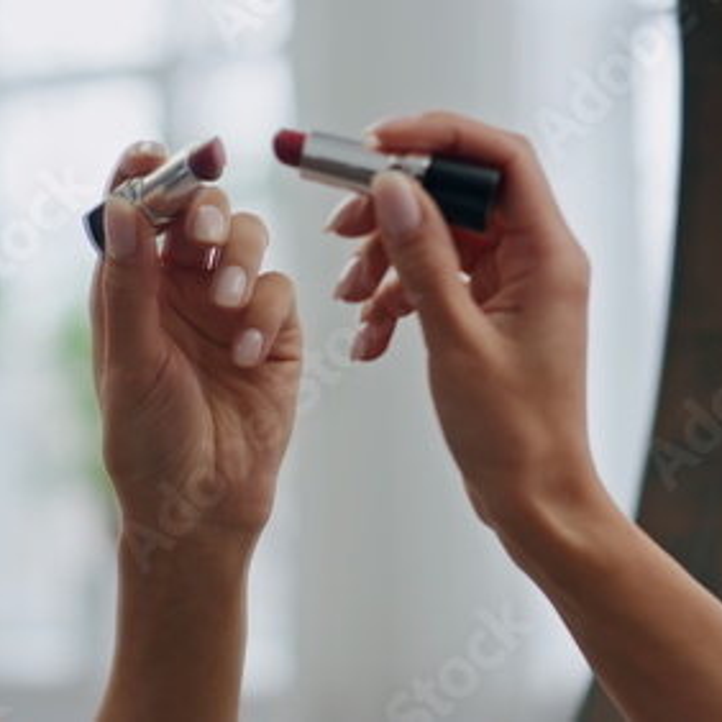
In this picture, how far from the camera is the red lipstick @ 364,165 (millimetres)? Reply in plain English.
The camera sees the red lipstick @ 364,165 at a depth of 714 mm.
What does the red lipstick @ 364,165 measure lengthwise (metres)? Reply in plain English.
At full length, the red lipstick @ 364,165 measures close to 0.08 m.
